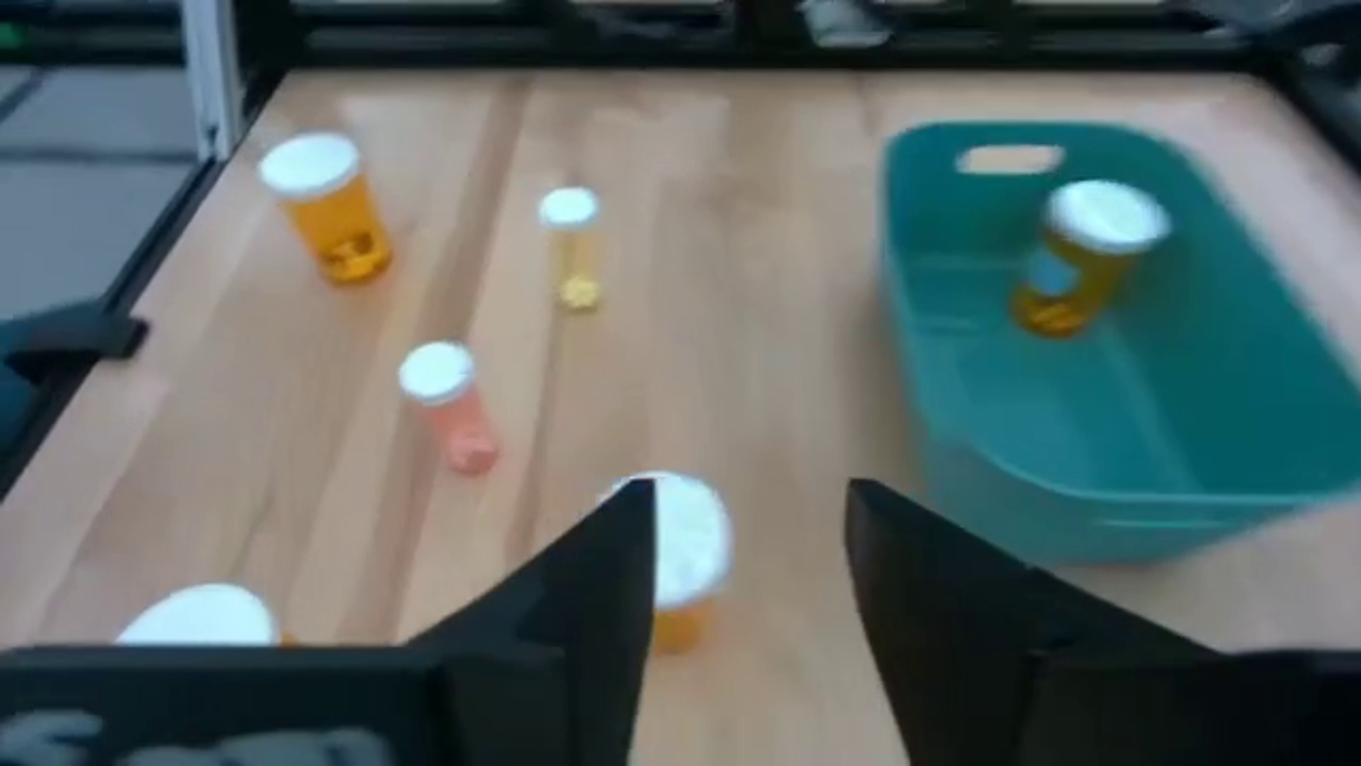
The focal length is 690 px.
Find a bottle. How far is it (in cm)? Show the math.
Location: (1109, 224)
Edge pixels: (1043, 223), (1115, 286)
Apparent span = √((1115 - 1043)² + (286 - 223)²) = 96 px
True span ≈ 4.3 cm
Depth = focal length × true span / apparent span = 690 × 4.3 / 96 = 30.9 cm
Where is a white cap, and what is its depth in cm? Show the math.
Location: (309, 167)
Edge pixels: (260, 165), (358, 165)
Apparent span = 358 - 260 = 98 px
True span ≈ 4.7 cm
Depth = focal length × true span / apparent span = 690 × 4.7 / 98 = 33.1 cm
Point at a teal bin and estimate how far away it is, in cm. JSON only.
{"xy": [1132, 437], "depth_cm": 31.0}
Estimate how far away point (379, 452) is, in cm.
30.8
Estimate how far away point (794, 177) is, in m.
0.430
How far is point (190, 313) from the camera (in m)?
0.359
